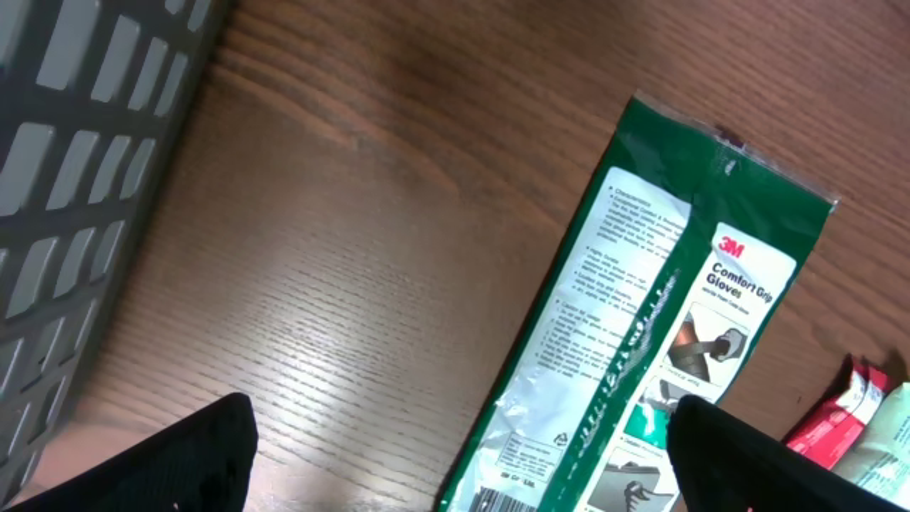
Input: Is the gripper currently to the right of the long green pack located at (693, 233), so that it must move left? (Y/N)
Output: N
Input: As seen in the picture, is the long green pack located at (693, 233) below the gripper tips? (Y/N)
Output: N
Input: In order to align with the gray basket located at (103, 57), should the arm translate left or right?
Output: Left
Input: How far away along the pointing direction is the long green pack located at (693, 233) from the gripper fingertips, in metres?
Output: 0.162 metres
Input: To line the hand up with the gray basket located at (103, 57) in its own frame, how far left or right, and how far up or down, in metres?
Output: Left by 0.104 metres; up by 0.066 metres
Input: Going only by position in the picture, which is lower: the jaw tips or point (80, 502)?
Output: Point (80, 502)
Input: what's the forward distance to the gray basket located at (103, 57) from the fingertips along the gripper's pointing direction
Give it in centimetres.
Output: 7.6 centimetres
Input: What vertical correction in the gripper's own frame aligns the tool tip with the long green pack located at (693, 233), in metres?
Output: Down by 0.027 metres
